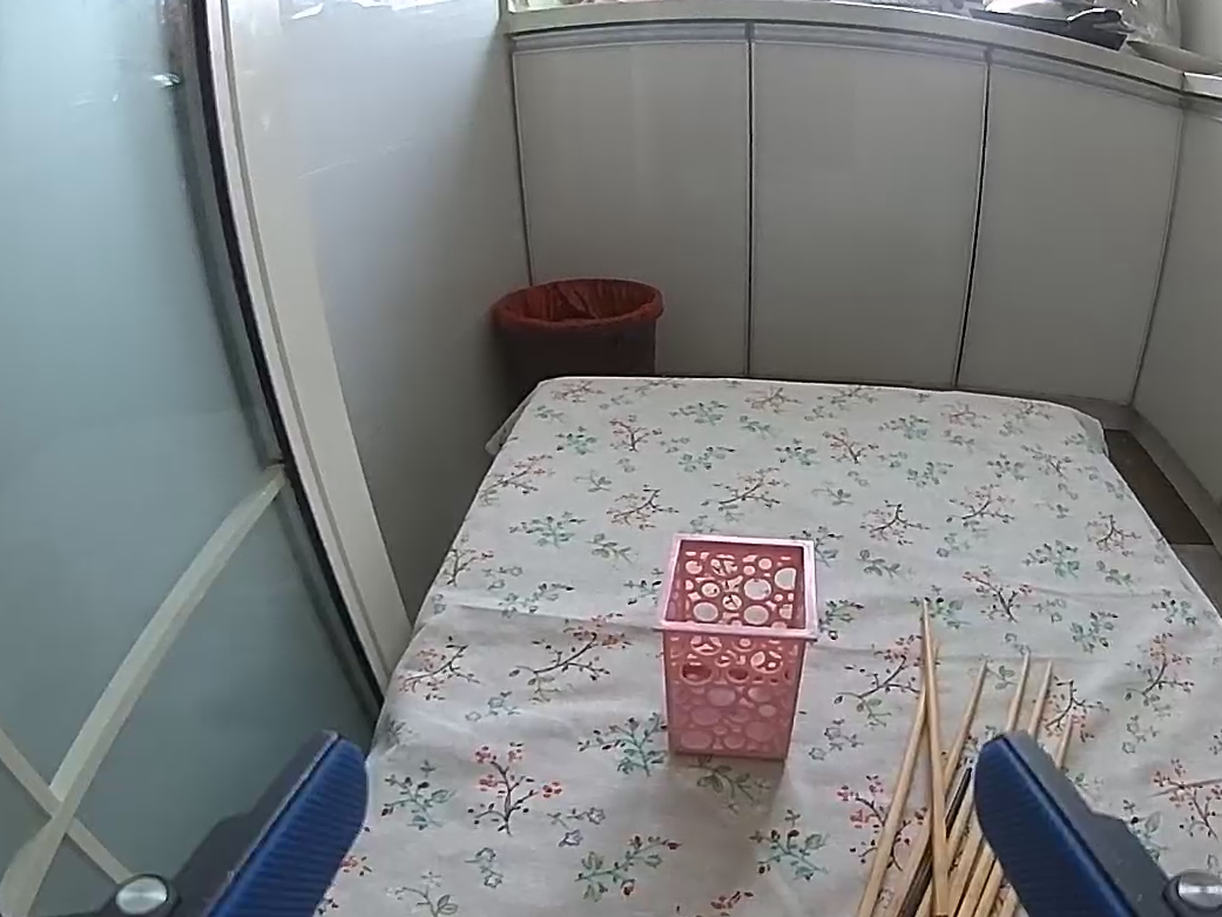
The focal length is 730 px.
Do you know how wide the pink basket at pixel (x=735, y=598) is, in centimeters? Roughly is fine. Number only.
7
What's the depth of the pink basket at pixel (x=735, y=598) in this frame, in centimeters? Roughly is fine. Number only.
41
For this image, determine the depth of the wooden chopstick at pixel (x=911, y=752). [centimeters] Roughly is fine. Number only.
38
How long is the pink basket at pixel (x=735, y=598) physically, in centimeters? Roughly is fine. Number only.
12
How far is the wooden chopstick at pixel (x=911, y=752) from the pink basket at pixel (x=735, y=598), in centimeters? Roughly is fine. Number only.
14
